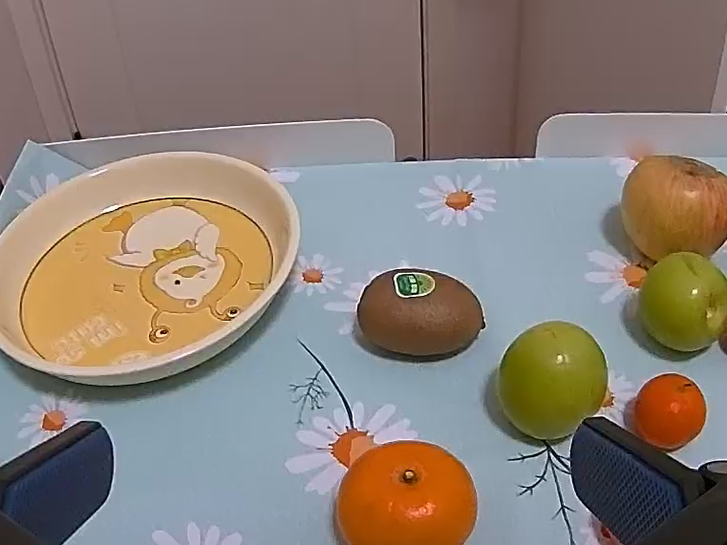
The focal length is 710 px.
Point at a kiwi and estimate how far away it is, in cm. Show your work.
Position in the image: (411, 312)
Endpoints: (356, 312), (481, 312)
Span in the image = 481 - 356 = 125 px
Real span ~ 6.5 cm
Distance from the camera = focal length * real span / span in the image = 710 * 6.5 / 125 = 36.9 cm
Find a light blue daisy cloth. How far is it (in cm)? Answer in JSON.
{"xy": [215, 523], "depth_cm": 30.9}
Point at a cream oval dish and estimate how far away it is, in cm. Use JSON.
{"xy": [146, 264], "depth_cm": 43.9}
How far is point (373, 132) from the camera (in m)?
0.495
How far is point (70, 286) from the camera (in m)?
0.429
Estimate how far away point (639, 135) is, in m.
0.488
